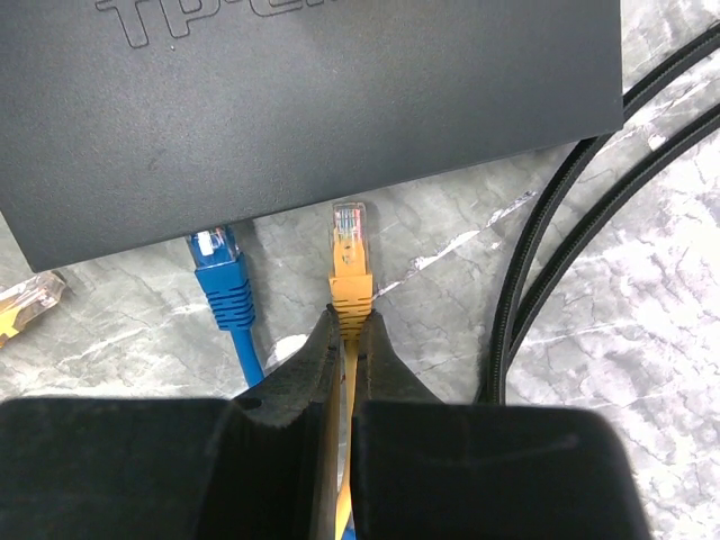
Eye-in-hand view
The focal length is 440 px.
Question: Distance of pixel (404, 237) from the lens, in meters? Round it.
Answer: It's 0.15 meters away.

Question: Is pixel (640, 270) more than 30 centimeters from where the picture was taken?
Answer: no

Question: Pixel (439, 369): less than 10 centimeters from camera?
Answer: no

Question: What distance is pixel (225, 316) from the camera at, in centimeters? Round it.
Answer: That's 14 centimeters.

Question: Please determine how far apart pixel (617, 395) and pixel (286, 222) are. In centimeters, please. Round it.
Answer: Around 14 centimeters, point to point.

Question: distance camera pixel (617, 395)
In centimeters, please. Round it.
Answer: That's 17 centimeters.

